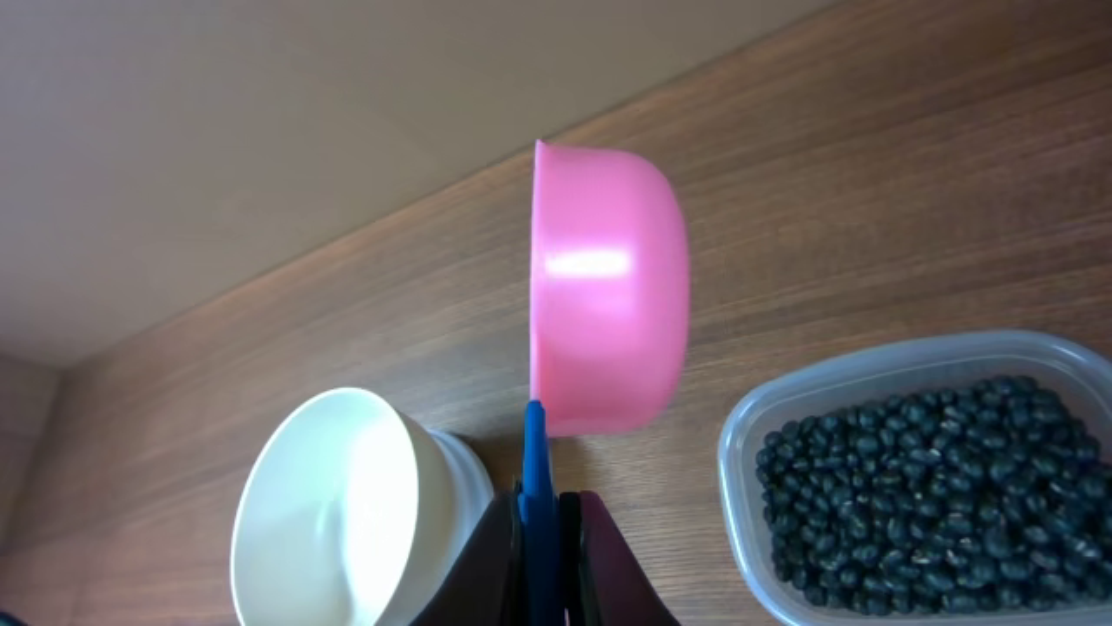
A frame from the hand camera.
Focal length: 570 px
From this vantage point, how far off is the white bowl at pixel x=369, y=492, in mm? 423 millimeters.
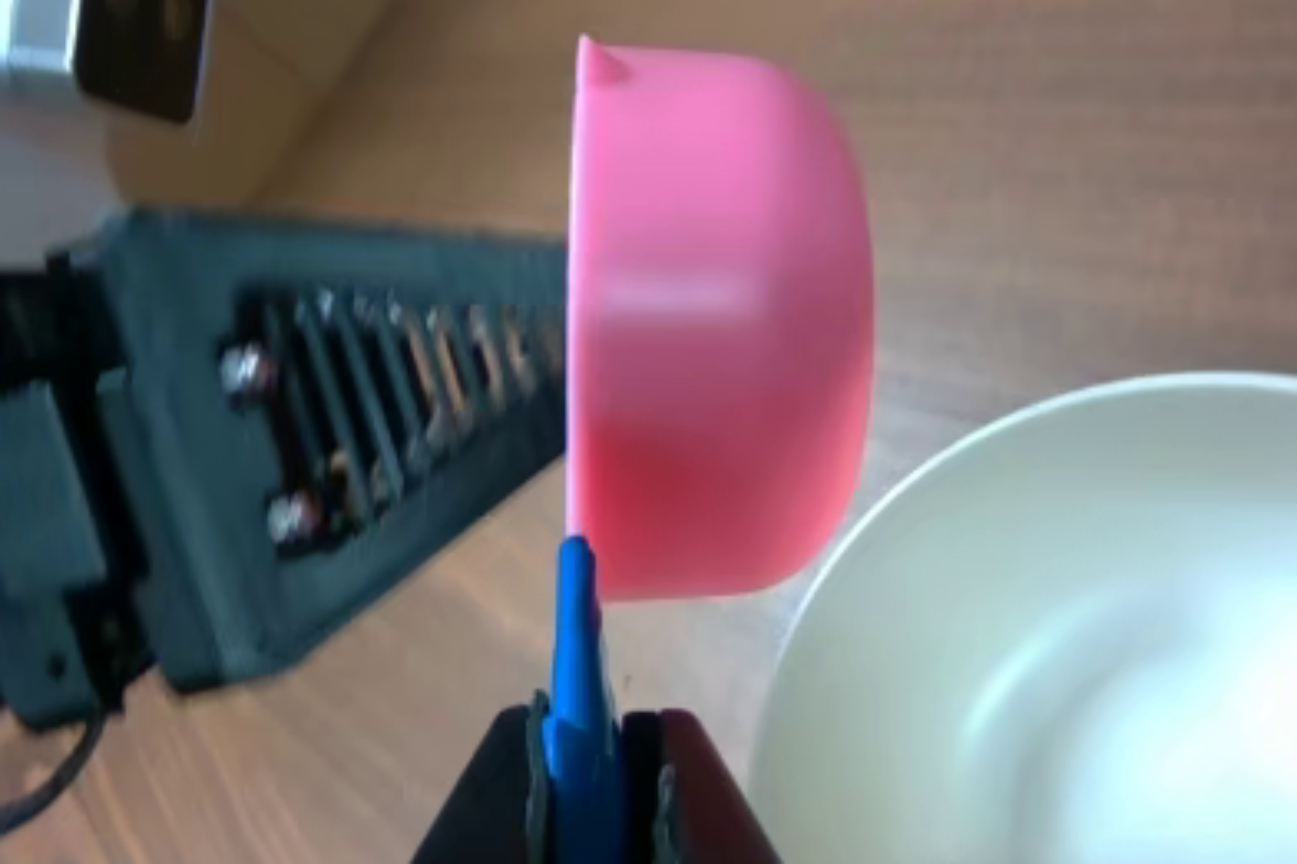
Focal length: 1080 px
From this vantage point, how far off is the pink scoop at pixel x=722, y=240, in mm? 109 millimeters.
